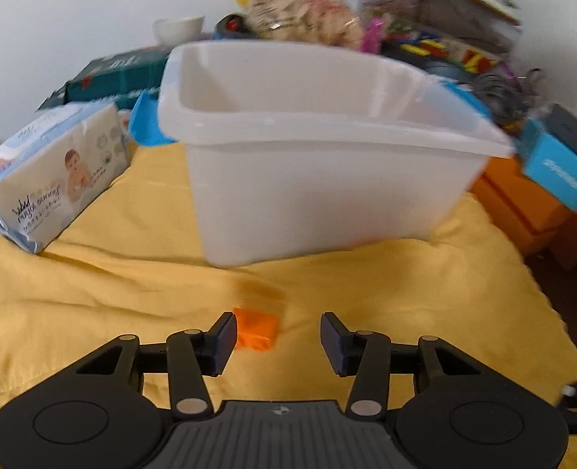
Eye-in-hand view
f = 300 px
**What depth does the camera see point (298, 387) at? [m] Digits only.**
0.168

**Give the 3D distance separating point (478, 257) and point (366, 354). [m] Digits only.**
0.251

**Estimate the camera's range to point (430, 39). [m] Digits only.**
0.431

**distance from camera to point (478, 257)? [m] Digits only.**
0.263

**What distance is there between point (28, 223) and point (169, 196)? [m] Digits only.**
0.141

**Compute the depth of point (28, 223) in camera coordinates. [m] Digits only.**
0.180

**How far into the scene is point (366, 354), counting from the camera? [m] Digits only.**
0.084

